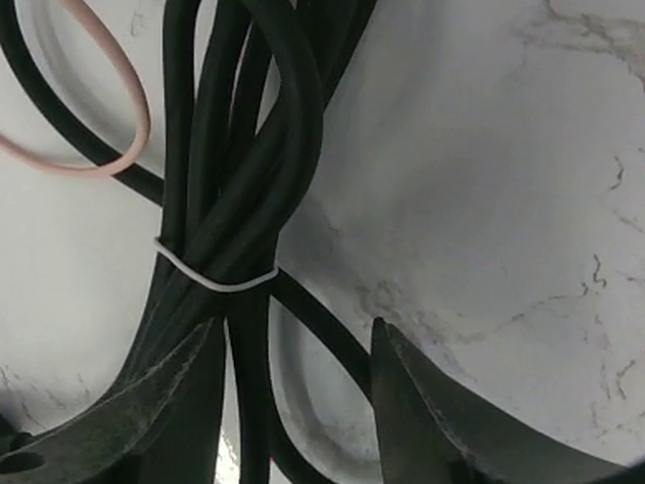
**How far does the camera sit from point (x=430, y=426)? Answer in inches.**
Approx. 3.4 in

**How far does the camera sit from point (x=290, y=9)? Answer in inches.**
Approx. 4.8 in

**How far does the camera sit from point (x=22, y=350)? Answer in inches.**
Approx. 8.8 in

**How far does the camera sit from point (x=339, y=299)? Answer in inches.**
Approx. 6.8 in

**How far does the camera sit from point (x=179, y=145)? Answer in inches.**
Approx. 6.0 in

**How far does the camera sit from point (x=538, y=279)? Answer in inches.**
Approx. 6.0 in

